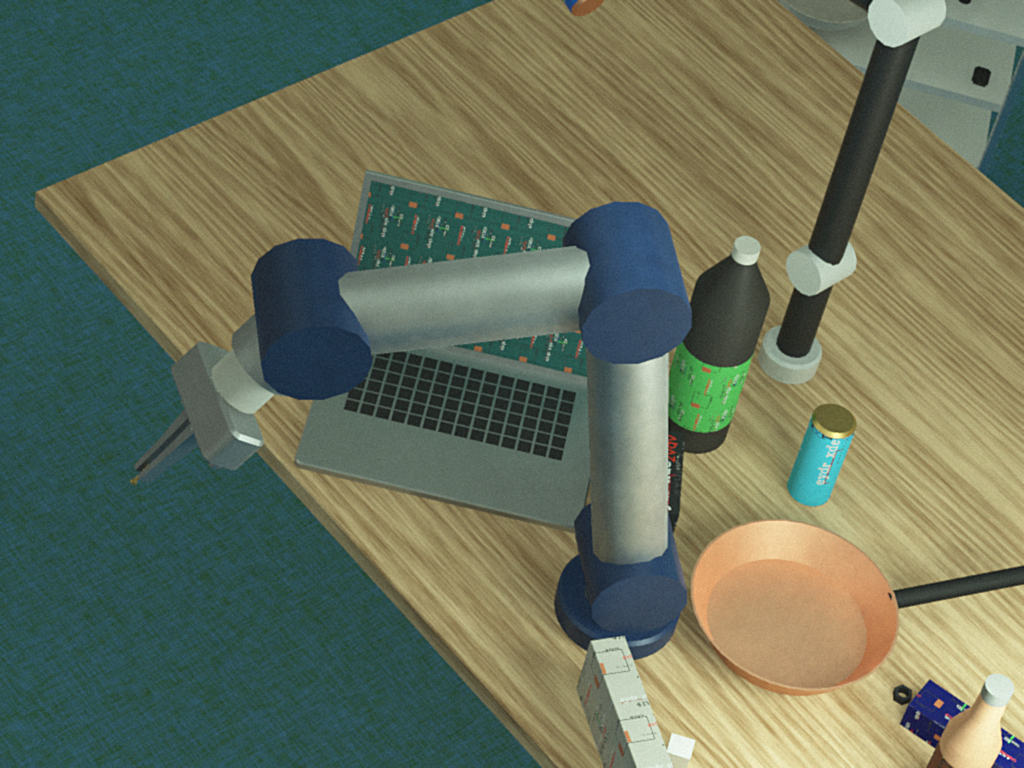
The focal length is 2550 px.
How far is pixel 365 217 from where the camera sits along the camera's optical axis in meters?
3.01

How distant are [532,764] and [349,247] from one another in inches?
33.83

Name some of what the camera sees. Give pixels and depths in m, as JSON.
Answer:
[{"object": "can", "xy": [821, 454], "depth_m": 2.946}, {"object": "cube", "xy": [680, 750], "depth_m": 2.728}]

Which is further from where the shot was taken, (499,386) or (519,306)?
(499,386)

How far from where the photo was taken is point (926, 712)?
279.4cm

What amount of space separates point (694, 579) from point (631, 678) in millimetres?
204

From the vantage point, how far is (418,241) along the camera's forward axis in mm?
3017

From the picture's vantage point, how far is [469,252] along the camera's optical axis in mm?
3016

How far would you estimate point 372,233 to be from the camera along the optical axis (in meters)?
3.02

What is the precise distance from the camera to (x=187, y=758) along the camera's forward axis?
353.4 cm

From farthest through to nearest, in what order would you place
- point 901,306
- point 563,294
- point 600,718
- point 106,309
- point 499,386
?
point 106,309 → point 901,306 → point 499,386 → point 600,718 → point 563,294

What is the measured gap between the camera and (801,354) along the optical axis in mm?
3129

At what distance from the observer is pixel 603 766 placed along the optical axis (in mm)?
2729

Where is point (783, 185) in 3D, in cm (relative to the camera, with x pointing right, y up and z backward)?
(36.1, 26.4, -339.1)

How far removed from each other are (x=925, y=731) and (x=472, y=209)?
79.4 centimetres

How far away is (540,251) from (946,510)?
2.705 feet

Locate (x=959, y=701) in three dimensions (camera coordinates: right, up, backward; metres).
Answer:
(0.494, -0.350, -2.811)

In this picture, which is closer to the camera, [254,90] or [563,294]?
[563,294]
